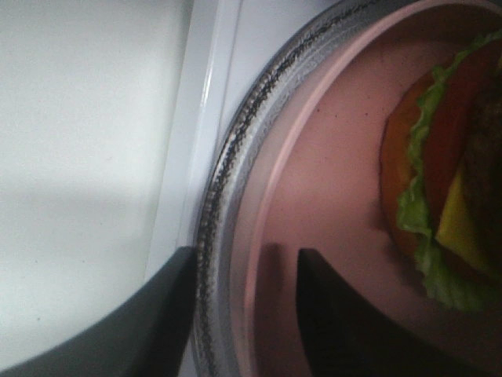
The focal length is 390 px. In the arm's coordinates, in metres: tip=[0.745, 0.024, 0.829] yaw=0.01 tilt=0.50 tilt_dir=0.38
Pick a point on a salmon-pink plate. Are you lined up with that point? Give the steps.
Salmon-pink plate: at (329, 196)
Where the gripper would land: (259, 299)
Error right in the image ≈ 0.051 m
Error up in the image ≈ 0.019 m
Image right, in the arm's axes = (cos(yaw), sin(yaw)) = (cos(0.01), sin(0.01)) = (1.000, 0.010)
Image up, in the arm's axes = (-sin(yaw), cos(yaw)) = (-0.010, 1.000)
Move = error right × image right + error up × image up = 0.051 × (1.000, 0.010) + 0.019 × (-0.010, 1.000) = (0.051, 0.020) m
Target = tip + move = (0.745, 0.024) + (0.051, 0.020) = (0.796, 0.044) m
Distance to move = √(0.051² + 0.020²) = 0.055 m
Lined up (within 0.02 m)? 0.055 ≥ 0.02, so no
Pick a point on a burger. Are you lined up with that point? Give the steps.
Burger: at (451, 166)
Where the gripper would land: (259, 299)
Error right in the image ≈ 0.072 m
Error up in the image ≈ 0.037 m
Image right, in the arm's axes = (cos(yaw), sin(yaw)) = (cos(0.01), sin(0.01)) = (1.000, 0.010)
Image up, in the arm's axes = (-sin(yaw), cos(yaw)) = (-0.010, 1.000)
Move = error right × image right + error up × image up = 0.072 × (1.000, 0.010) + 0.037 × (-0.010, 1.000) = (0.072, 0.038) m
Target = tip + move = (0.745, 0.024) + (0.072, 0.038) = (0.817, 0.062) m
Distance to move = √(0.072² + 0.038²) = 0.081 m
Lined up (within 0.02 m)? 0.081 ≥ 0.02, so no
